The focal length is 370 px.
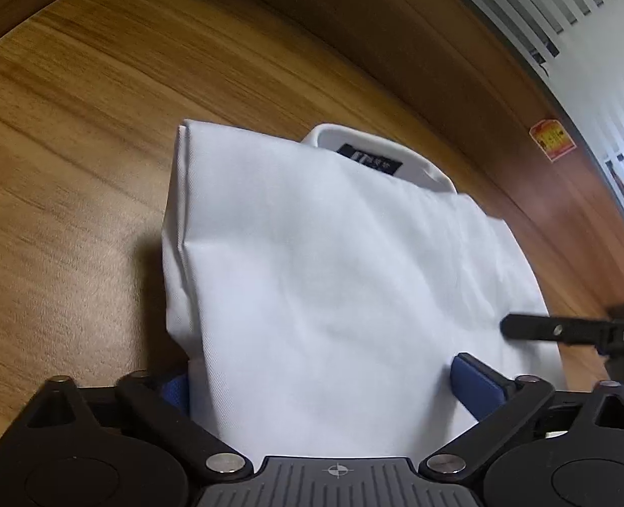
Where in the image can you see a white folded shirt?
(332, 276)

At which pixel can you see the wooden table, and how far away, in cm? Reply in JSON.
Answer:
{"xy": [40, 165], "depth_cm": 15.2}

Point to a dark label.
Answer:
(372, 160)

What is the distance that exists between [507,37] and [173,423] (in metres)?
0.409

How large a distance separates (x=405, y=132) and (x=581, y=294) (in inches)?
19.01

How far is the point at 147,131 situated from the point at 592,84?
17.45 inches

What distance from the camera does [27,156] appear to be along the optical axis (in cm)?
14.7

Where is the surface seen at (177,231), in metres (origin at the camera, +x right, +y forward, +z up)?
(-0.045, 0.121, 0.008)

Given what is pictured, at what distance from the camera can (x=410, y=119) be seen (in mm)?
392

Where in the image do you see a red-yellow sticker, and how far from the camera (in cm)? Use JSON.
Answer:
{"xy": [552, 141], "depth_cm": 37.8}

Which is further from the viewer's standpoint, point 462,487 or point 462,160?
point 462,160

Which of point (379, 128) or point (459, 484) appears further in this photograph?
point (379, 128)

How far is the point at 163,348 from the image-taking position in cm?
15.9

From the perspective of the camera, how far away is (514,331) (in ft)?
0.672

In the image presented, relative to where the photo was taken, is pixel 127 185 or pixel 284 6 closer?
pixel 127 185

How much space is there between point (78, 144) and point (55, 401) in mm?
146

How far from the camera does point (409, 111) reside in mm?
394

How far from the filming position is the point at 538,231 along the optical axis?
498 millimetres

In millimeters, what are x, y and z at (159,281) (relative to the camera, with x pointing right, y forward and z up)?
(-73, 171, -13)

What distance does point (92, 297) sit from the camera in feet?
0.484

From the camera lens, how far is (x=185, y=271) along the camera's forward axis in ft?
0.380
